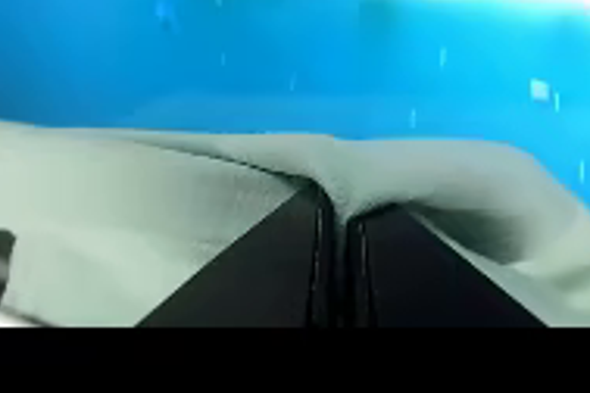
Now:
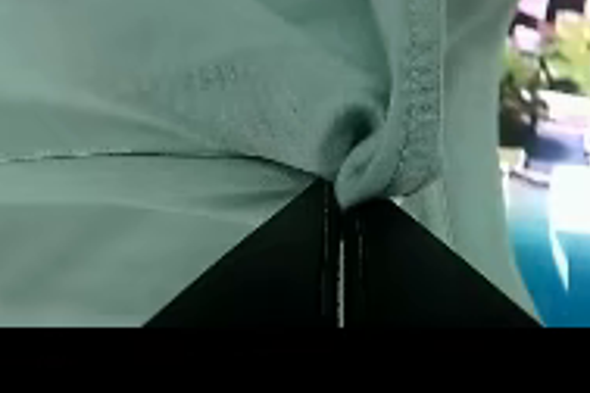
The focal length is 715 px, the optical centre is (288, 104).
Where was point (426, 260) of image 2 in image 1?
on the gripper
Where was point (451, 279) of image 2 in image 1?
on the gripper
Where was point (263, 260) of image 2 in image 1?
on the gripper
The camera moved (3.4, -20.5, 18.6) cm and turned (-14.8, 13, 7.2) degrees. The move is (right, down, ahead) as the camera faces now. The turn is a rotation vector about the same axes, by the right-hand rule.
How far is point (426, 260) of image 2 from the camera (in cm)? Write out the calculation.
Match in image 1: it moves with the camera, so can't triangulate
Depth ~ 12.5 cm
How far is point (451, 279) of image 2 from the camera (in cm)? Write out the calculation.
Match in image 1: it moves with the camera, so can't triangulate
Depth ~ 11.8 cm
